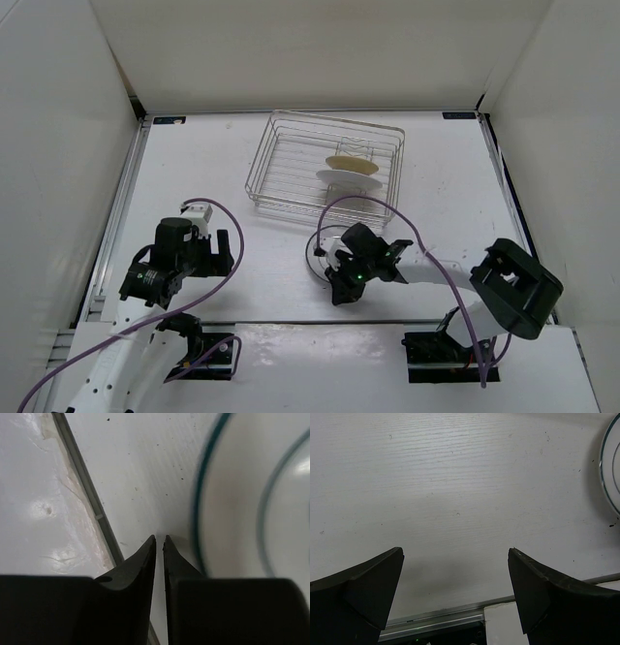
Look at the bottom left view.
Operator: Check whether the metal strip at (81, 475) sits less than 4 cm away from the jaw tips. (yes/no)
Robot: No
